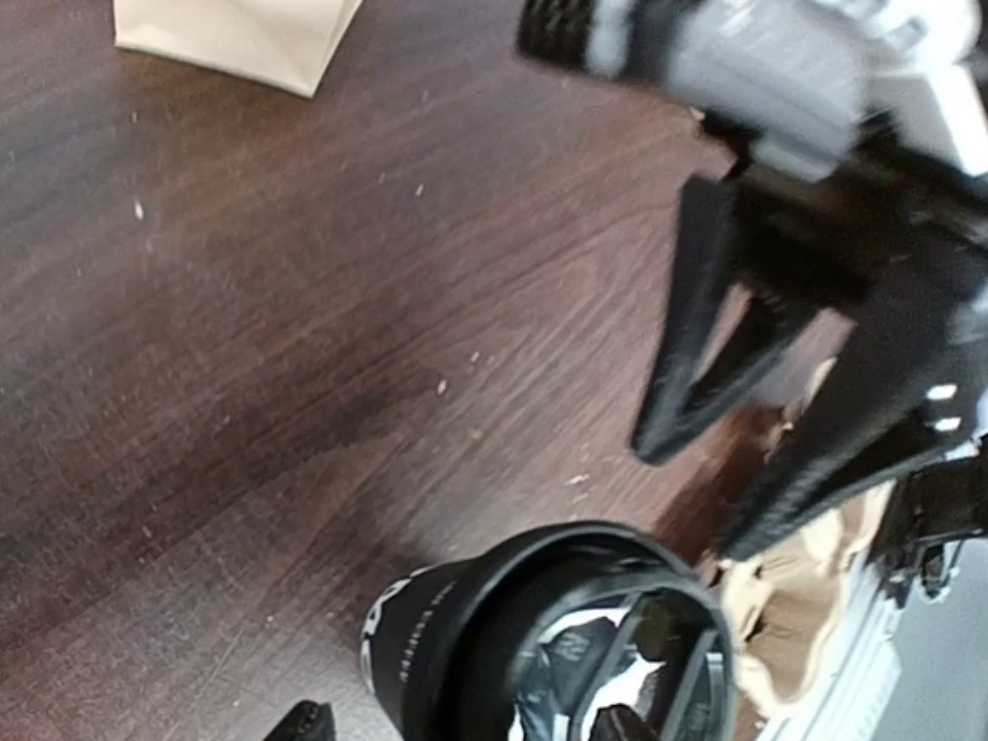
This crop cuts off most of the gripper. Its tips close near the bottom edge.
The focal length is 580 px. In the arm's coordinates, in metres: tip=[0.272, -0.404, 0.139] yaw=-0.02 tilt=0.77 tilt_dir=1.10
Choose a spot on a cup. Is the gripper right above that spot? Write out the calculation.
Cup: pixel (494, 665)
Spot straight below the gripper: (432, 713)
Gap right in the picture ~ 0.011 m
Gap up in the picture ~ 0.010 m
Picture right, in the arm's axes = (cos(yaw), sin(yaw)) = (cos(-0.02), sin(-0.02)) = (1.000, -0.020)
Picture up, in the arm's axes = (-sin(yaw), cos(yaw)) = (0.020, 1.000)
Move = gap right * picture right + gap up * picture up = 0.011 * (1.000, -0.020) + 0.010 * (0.020, 1.000) = (0.011, 0.010) m
New position = tip + move = (0.272, -0.404) + (0.011, 0.010) = (0.283, -0.394) m
Distance to move = sqrt(0.011**2 + 0.010**2) = 0.015 m
Lined up (within 0.02 m)? 0.015 < 0.02, so yes
